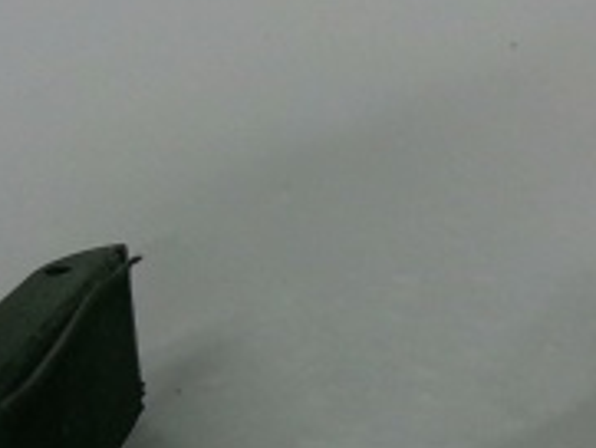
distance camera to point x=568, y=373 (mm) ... 100
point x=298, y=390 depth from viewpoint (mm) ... 104
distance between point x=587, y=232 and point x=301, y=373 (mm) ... 51
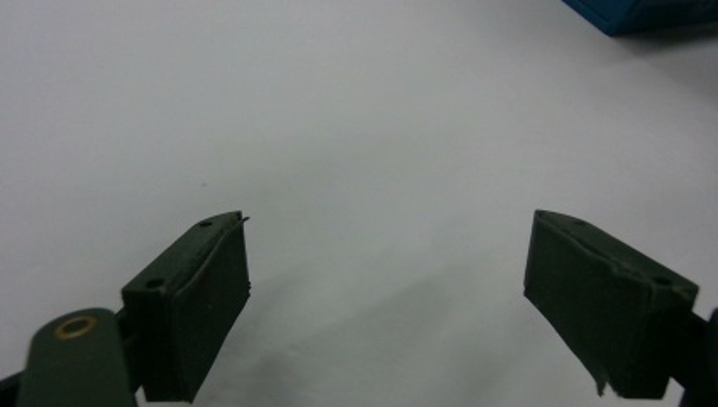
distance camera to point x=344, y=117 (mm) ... 164
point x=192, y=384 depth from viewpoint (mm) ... 64
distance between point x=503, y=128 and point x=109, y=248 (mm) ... 170
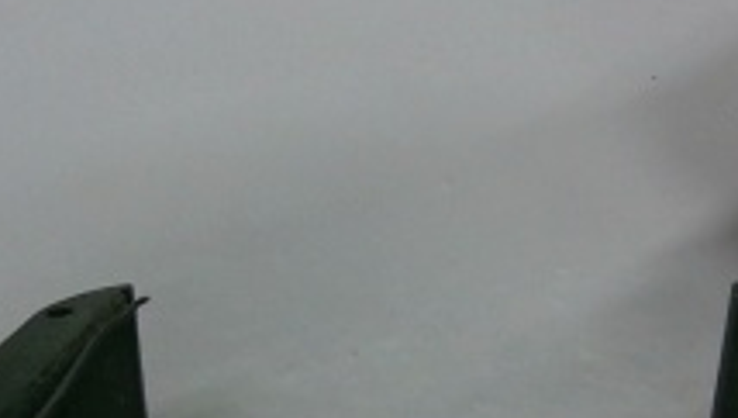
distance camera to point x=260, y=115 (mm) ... 143
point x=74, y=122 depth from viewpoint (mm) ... 140
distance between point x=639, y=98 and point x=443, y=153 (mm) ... 44
